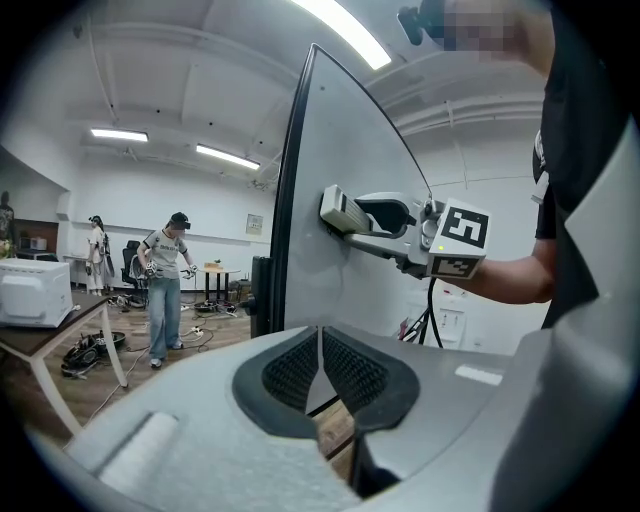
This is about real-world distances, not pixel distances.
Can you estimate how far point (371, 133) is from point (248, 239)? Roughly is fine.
4.0 m.

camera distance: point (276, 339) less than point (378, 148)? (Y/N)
Y.

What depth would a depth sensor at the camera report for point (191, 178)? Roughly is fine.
2.8 m.

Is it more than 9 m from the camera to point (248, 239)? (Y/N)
N.

